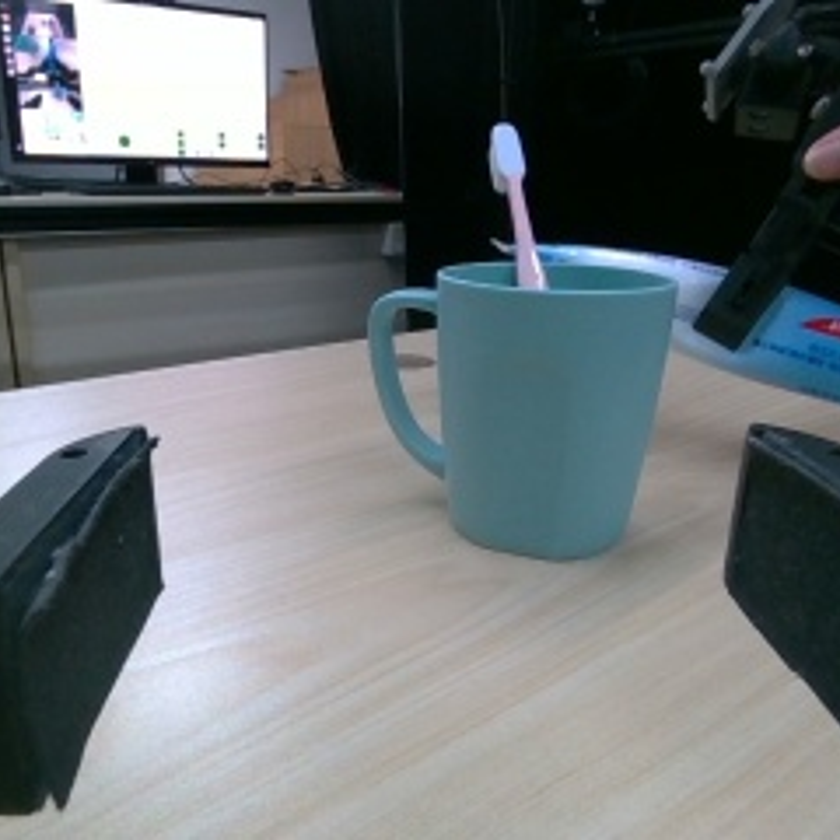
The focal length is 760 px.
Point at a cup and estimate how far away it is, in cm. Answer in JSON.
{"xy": [551, 355], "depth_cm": 25.0}
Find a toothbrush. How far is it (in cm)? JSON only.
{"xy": [509, 166], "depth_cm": 33.1}
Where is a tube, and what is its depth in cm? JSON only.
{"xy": [824, 351], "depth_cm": 32.9}
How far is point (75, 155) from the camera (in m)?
1.67
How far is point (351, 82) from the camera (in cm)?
173.0
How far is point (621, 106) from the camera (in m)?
1.19
